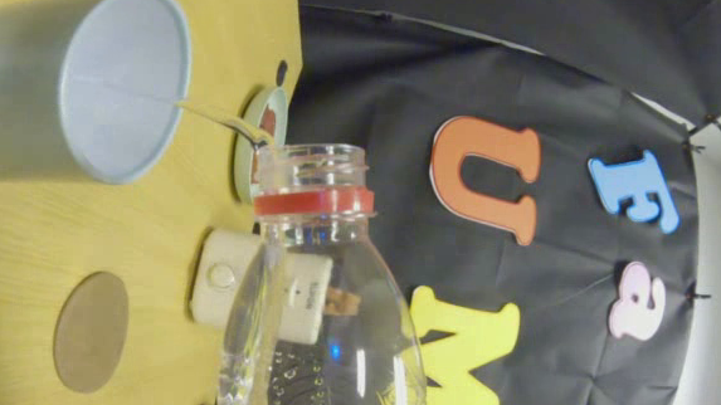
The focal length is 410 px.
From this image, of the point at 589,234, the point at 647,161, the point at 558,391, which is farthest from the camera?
the point at 647,161

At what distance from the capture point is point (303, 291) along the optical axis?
9.4 centimetres

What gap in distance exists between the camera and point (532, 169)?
1012 mm

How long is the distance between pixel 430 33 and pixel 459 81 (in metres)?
0.19

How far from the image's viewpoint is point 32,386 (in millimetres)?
183

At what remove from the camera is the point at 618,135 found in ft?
3.71

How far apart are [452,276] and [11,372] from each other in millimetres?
827

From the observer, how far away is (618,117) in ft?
3.71

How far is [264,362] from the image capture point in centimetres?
8.9

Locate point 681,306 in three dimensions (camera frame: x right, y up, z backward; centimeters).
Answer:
(108.6, -30.6, -103.1)

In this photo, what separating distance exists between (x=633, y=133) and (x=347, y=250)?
1.42 m

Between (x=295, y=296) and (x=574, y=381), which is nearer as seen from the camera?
(x=295, y=296)

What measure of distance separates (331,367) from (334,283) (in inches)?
0.90

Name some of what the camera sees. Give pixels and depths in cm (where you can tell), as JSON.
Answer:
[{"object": "round brown coaster", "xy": [91, 331], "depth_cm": 26.4}, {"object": "pale blue-grey cup", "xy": [50, 86]}, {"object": "clear plastic bottle", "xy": [321, 364]}]

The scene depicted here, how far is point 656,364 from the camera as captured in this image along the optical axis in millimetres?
956

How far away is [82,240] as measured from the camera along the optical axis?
0.864 ft

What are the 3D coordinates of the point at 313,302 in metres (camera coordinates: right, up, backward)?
(-0.011, -0.027, -0.093)

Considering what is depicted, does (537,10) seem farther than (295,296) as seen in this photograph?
Yes
